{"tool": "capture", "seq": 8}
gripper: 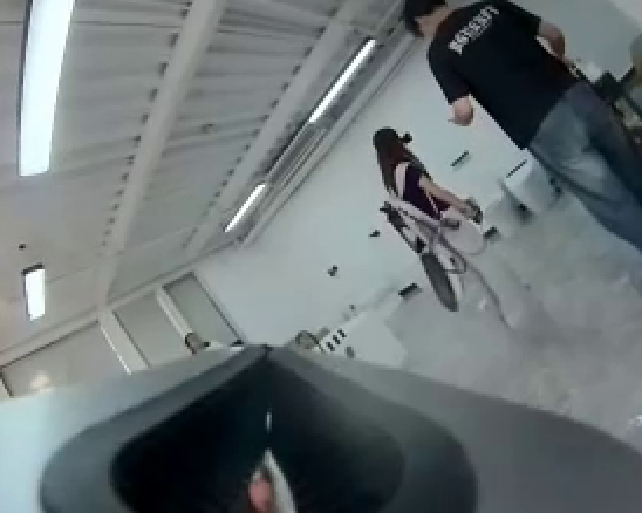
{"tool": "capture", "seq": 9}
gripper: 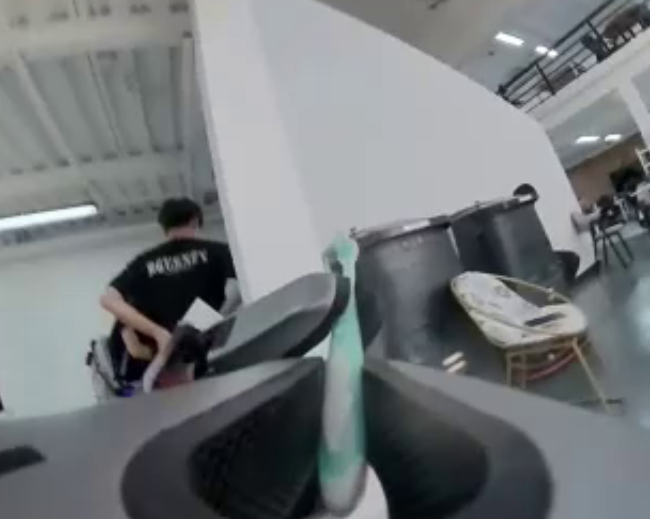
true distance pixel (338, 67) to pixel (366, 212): 1.28 metres
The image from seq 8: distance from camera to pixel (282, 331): 5.23 metres
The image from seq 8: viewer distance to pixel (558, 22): 3.02 metres
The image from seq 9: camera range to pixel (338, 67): 2.29 metres
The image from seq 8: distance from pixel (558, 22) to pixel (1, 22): 4.82 metres
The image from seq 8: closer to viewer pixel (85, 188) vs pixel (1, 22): pixel (1, 22)
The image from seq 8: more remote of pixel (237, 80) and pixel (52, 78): pixel (237, 80)
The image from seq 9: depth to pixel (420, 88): 2.58 metres
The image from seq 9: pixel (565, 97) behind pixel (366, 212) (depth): 2.00 metres
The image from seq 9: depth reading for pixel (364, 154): 2.10 metres
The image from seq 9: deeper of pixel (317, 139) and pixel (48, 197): pixel (48, 197)
